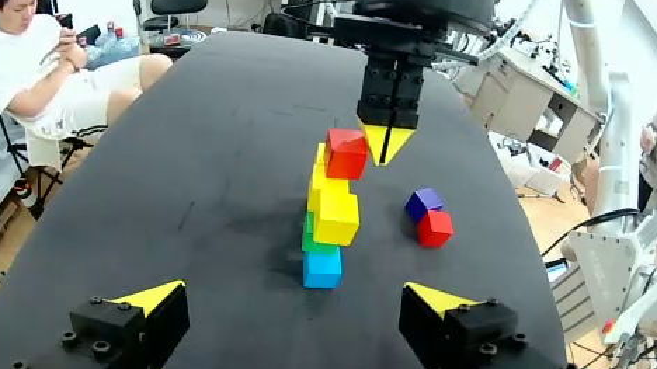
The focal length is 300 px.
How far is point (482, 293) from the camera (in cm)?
27.4
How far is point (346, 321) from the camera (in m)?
0.245
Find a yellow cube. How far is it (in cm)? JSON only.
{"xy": [337, 215], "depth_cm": 21.9}
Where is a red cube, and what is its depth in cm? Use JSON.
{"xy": [346, 155], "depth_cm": 23.1}
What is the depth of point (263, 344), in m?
0.221
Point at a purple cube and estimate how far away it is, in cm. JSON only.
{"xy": [424, 199], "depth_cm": 32.9}
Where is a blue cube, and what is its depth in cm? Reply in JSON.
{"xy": [322, 264], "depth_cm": 25.3}
